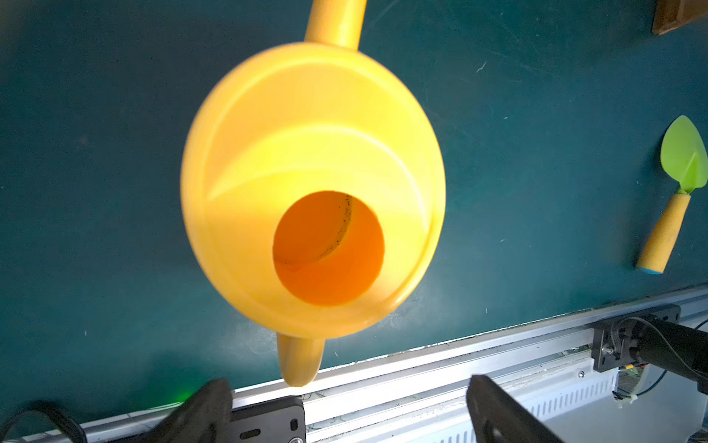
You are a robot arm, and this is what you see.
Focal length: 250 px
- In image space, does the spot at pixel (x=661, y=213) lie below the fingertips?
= no
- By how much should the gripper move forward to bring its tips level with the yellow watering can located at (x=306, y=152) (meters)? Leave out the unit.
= 0.007
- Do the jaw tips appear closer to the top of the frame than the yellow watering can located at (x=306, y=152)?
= no
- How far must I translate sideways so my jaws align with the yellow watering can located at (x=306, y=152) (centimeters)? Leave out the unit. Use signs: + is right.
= -1.2
